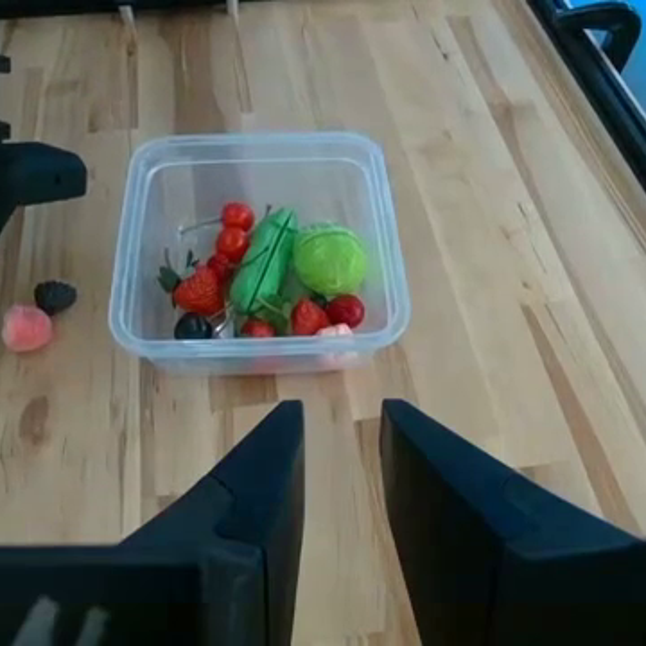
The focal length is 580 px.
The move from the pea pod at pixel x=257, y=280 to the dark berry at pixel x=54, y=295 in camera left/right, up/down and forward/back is 0.137 metres to the left, 0.009 metres down and 0.011 metres forward.
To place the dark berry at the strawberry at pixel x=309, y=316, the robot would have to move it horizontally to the right in the image.
